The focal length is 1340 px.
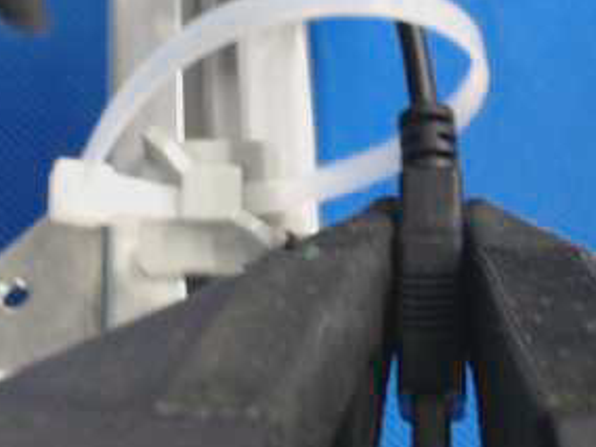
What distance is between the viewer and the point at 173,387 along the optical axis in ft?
0.270

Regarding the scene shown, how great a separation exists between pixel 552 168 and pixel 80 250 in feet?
0.269

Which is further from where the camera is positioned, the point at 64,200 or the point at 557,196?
the point at 557,196

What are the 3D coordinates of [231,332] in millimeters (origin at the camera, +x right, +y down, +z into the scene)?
(-5, 8, 95)

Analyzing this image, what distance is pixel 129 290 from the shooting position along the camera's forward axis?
0.181m

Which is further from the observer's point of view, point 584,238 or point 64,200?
point 584,238

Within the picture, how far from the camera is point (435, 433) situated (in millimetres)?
146

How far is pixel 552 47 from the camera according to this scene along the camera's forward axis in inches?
9.15

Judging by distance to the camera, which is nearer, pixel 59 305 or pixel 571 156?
pixel 59 305

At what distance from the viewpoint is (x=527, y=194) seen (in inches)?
8.68

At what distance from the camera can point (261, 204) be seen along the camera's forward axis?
7.12 inches

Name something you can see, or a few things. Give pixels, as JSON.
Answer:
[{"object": "wire", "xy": [429, 299]}]

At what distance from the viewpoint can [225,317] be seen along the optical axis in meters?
0.099

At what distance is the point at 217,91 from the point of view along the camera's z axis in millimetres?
193

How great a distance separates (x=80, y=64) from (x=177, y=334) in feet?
0.465

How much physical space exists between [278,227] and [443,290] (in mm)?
42

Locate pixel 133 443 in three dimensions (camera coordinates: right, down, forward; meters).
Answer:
(-0.009, 0.012, 0.074)
